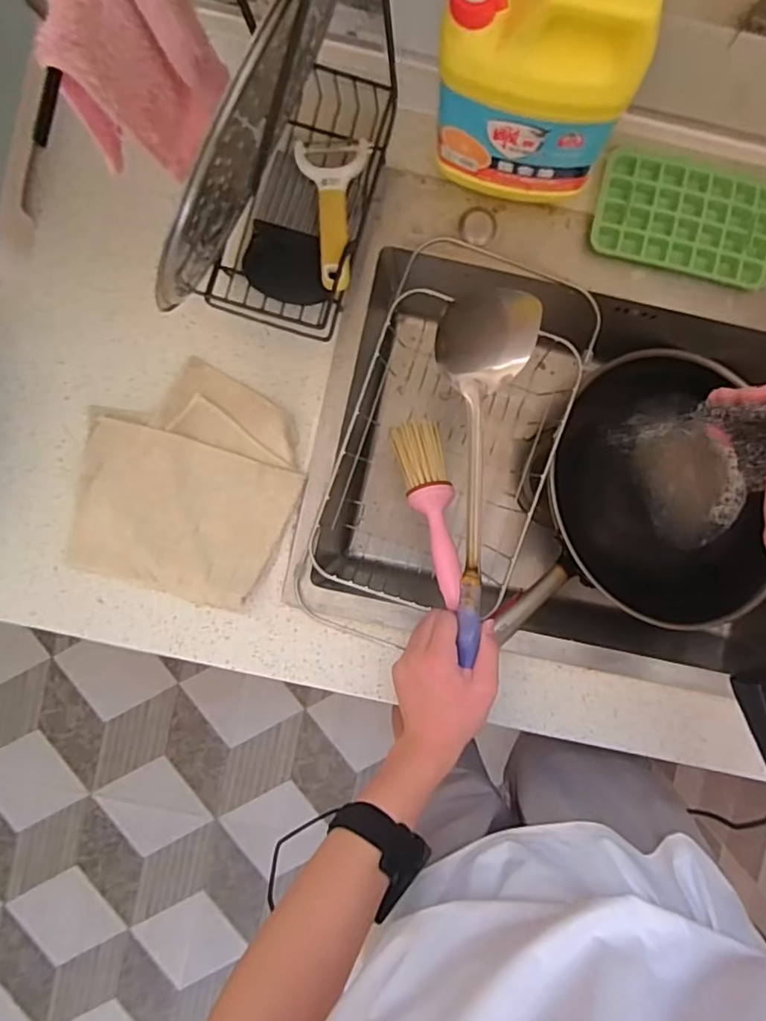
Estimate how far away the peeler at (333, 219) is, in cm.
54.7
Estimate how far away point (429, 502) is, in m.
0.623
